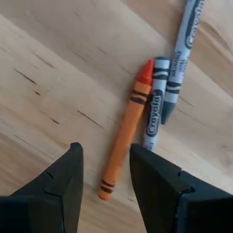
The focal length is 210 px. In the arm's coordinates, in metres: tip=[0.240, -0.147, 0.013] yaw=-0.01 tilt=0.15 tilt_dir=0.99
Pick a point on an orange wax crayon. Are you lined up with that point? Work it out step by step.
Orange wax crayon: at (125, 129)
Going straight down, the gripper lands at: (103, 136)
Gap right in the image ≈ 0.013 m
Gap up in the image ≈ 0.006 m
Image right, in the arm's axes = (cos(yaw), sin(yaw)) = (cos(-0.01), sin(-0.01)) = (1.000, -0.010)
Image up, in the arm's axes = (-sin(yaw), cos(yaw)) = (0.010, 1.000)
Move = gap right × image right + gap up × image up = 0.013 × (1.000, -0.010) + 0.006 × (0.010, 1.000) = (0.013, 0.006) m
Goal = tip + move = (0.240, -0.147) + (0.013, 0.006) = (0.253, -0.141) m
Length of the move = √(0.013² + 0.006²) = 0.014 m
Lined up (within 0.02 m)? 0.014 < 0.02, so yes
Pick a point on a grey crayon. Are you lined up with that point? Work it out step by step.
Grey crayon: at (156, 111)
Going straight down, the gripper lands at: (103, 136)
Gap right in the image ≈ 0.031 m
Gap up in the image ≈ 0.017 m
Image right, in the arm's axes = (cos(yaw), sin(yaw)) = (cos(-0.01), sin(-0.01)) = (1.000, -0.010)
Image up, in the arm's axes = (-sin(yaw), cos(yaw)) = (0.010, 1.000)
Move = gap right × image right + gap up × image up = 0.031 × (1.000, -0.010) + 0.017 × (0.010, 1.000) = (0.031, 0.017) m
Goal = tip + move = (0.240, -0.147) + (0.031, 0.017) = (0.271, -0.130) m
Length of the move = √(0.031² + 0.017²) = 0.035 m
Lined up (within 0.02 m)? 0.035 ≥ 0.02, so no
